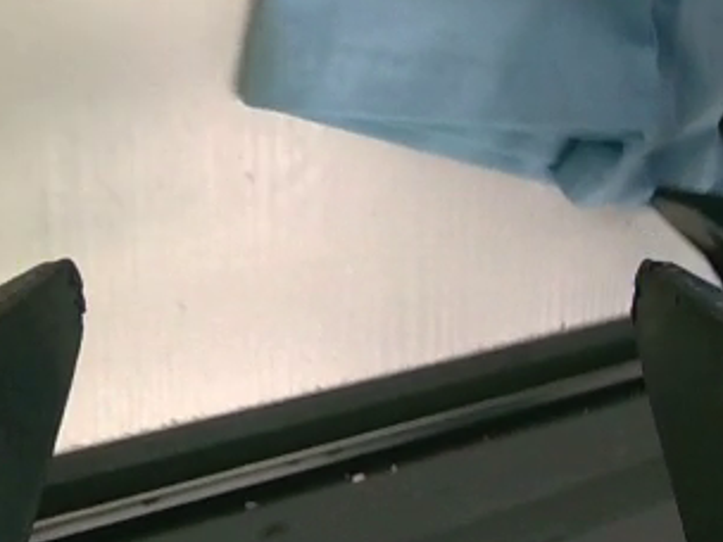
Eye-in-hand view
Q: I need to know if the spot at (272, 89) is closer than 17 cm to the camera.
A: No.
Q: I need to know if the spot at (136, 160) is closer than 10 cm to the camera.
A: No.
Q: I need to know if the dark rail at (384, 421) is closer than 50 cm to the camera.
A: Yes.
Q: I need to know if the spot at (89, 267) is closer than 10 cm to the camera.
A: No.
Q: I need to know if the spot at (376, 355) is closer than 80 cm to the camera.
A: Yes.
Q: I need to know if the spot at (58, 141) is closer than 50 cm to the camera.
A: Yes.
